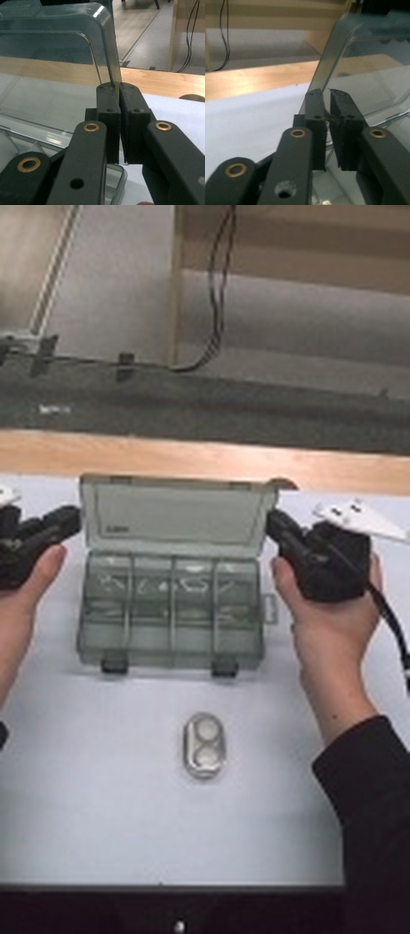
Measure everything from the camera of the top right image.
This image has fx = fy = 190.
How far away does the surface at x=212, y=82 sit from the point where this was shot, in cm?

approx. 32.4 centimetres

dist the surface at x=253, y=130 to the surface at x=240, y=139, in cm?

approx. 2.0 centimetres

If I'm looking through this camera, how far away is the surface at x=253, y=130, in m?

approx. 0.237 metres

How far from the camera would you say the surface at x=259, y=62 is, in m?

approx. 1.688 metres

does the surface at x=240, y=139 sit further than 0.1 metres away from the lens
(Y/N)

Y

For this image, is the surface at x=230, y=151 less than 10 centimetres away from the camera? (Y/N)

N

